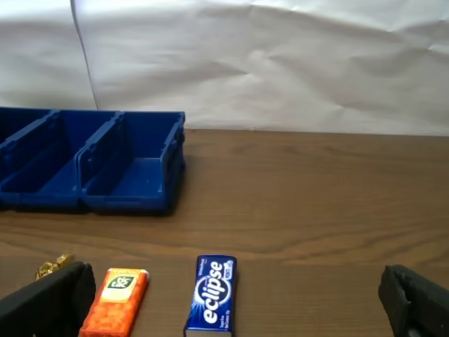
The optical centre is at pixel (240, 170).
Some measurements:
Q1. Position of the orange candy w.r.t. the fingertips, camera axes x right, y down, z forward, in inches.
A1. (-4.0, 3.2, 6.0)

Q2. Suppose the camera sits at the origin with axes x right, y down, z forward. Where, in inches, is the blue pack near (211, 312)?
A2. (-0.9, 4.4, 9.5)

